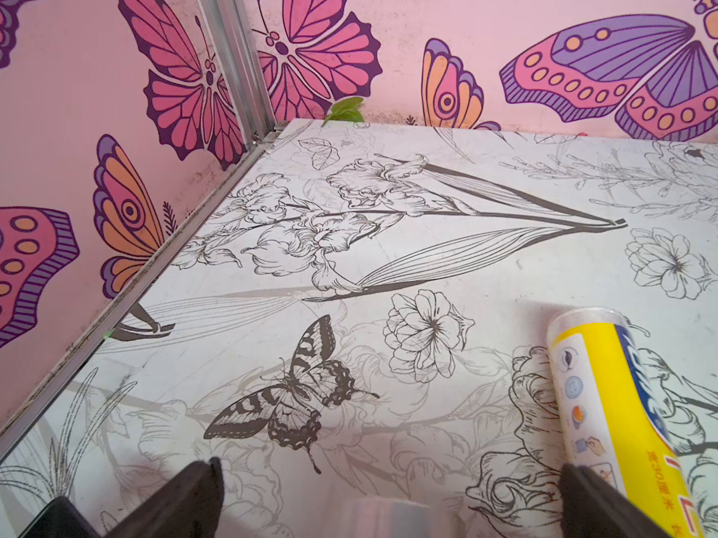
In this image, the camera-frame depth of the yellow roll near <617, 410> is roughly 136 mm.
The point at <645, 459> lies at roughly 123 mm from the camera.
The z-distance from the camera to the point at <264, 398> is 203 mm.
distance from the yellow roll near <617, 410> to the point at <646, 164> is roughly 270 mm
